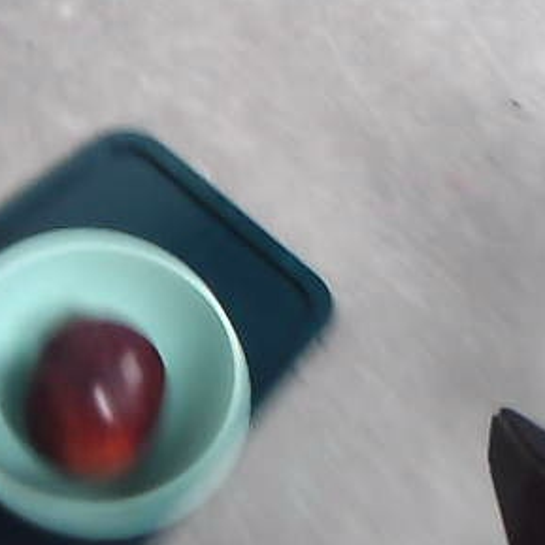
distance from camera to the plum = 35.1 cm
the plum width (real) = 5.6 cm
the tray range from camera = 46.2 cm
